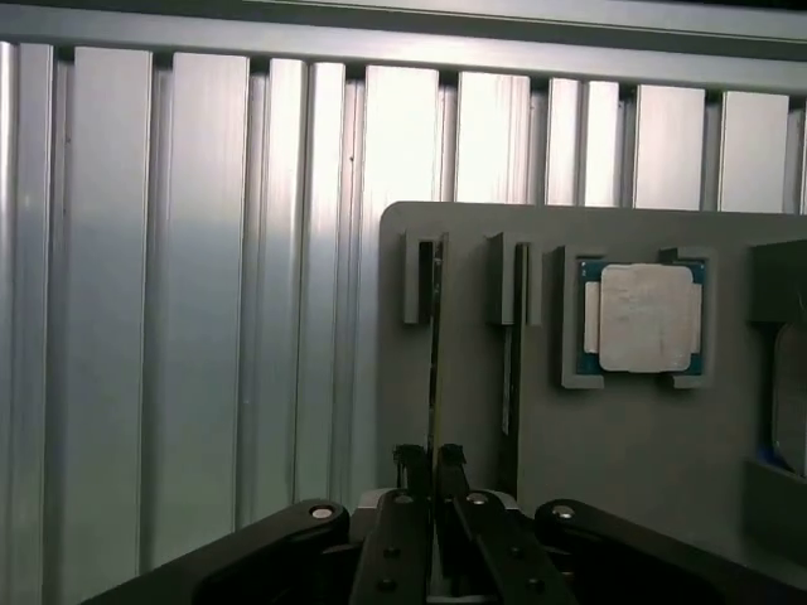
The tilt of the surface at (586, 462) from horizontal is 1 degree.
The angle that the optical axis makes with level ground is 86 degrees.
